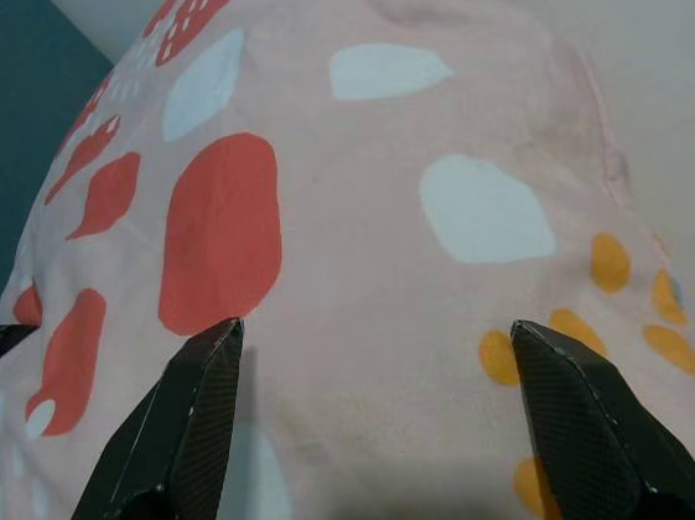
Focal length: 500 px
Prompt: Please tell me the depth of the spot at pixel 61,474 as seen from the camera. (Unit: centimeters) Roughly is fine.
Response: 15

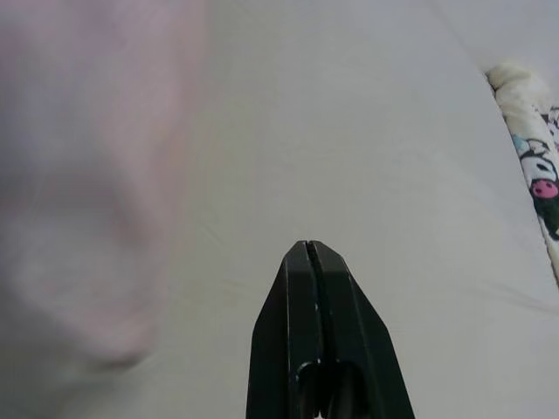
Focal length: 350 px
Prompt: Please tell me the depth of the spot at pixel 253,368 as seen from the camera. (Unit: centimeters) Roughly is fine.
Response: 7

